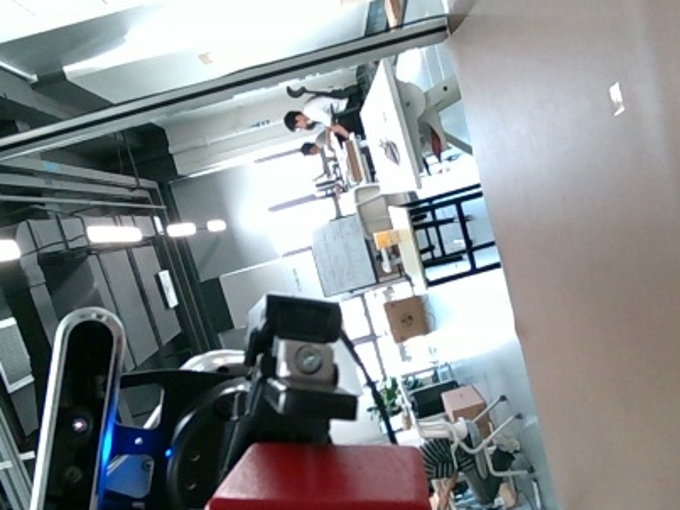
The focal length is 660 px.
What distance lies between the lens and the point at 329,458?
17.1 centimetres

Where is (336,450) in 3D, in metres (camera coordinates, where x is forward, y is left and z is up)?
(0.178, 0.001, -0.054)

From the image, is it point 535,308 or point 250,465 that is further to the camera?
point 535,308

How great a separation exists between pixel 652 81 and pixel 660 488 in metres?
0.54

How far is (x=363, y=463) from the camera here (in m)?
0.17

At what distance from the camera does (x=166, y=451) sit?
274 mm

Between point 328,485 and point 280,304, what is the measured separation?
8.7cm

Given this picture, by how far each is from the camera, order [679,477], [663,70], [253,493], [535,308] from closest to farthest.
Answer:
[253,493] < [663,70] < [679,477] < [535,308]

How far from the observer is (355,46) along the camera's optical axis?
4.489 feet

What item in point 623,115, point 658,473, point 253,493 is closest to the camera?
point 253,493

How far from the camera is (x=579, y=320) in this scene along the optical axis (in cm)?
100.8

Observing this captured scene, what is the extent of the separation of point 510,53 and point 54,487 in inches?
37.49

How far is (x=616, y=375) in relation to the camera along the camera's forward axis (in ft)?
2.97

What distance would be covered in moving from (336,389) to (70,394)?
0.390ft

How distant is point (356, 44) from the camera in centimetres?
136.8

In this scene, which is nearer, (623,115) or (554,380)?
(623,115)

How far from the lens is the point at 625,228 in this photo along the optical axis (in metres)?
0.76

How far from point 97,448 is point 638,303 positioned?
69.6cm

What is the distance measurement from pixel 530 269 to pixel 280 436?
1.08m

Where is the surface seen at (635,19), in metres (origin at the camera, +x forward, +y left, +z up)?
(0.637, -0.286, 0.227)

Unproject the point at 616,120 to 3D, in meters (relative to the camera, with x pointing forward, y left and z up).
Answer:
(0.726, -0.308, 0.149)

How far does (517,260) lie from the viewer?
1.30 metres
